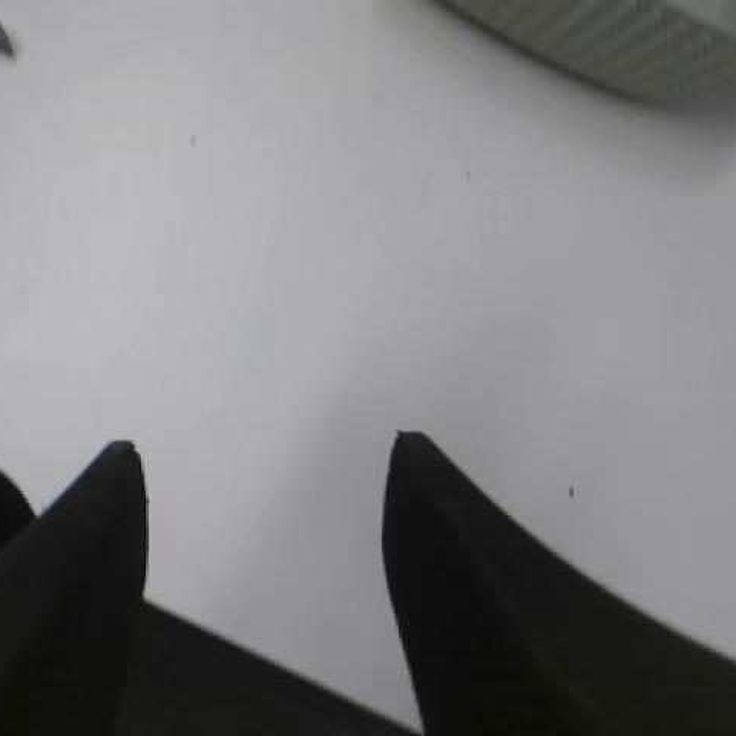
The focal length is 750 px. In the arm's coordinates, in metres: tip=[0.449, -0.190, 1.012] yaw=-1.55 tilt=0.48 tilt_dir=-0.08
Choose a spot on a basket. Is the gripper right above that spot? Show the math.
Basket: pixel (612, 37)
Going straight down, the gripper lands at: (235, 422)
Offset right in the picture ≈ 0.150 m
Offset up in the picture ≈ 0.154 m
Picture right, in the arm's axes = (cos(yaw), sin(yaw)) = (cos(-1.55), sin(-1.55)) = (0.021, -1.000)
Picture up, in the arm's axes = (-sin(yaw), cos(yaw)) = (1.000, 0.021)
Move = offset right × picture right + offset up × picture up = 0.150 × (0.021, -1.000) + 0.154 × (1.000, 0.021) = (0.157, -0.147) m
Target = tip + move = (0.449, -0.190) + (0.157, -0.147) = (0.606, -0.337) m
Distance to move = √(0.157² + (-0.147)²) = 0.215 m
Lined up (within 0.02 m)? 0.215 ≥ 0.02, so no
